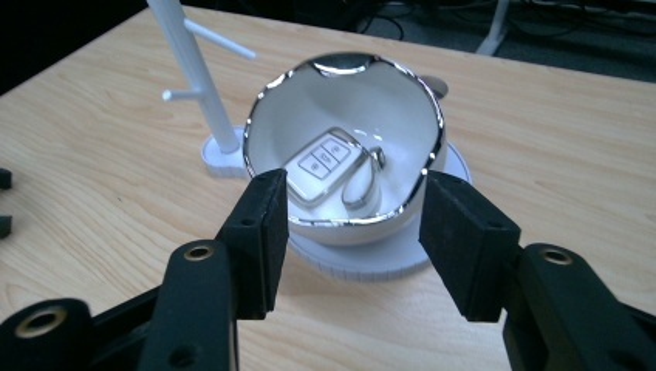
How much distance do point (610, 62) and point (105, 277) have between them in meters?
1.832

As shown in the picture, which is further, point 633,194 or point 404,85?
point 633,194

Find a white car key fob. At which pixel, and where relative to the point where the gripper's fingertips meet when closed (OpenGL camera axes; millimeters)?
(325, 166), offset (-10, 21, -149)

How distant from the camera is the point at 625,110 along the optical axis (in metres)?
0.319

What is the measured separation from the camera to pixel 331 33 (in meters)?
0.475

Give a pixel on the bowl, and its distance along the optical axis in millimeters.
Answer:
[344,147], 266 millimeters

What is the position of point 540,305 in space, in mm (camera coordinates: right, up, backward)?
(38, -21, -59)

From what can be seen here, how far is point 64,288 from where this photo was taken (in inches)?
10.84

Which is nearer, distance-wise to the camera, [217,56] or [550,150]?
[550,150]

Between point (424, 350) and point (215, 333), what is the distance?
0.200 metres

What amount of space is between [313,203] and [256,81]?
0.238m

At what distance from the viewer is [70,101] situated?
454mm

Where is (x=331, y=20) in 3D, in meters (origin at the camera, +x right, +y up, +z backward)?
(0.022, 0.805, -1.641)

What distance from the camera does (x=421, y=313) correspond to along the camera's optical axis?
22.8 centimetres

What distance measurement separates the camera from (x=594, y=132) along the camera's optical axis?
30.7 centimetres

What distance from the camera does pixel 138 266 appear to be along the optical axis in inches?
10.98

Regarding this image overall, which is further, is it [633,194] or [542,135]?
[542,135]

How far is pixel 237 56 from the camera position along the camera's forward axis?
470 mm

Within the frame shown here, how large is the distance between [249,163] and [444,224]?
151mm
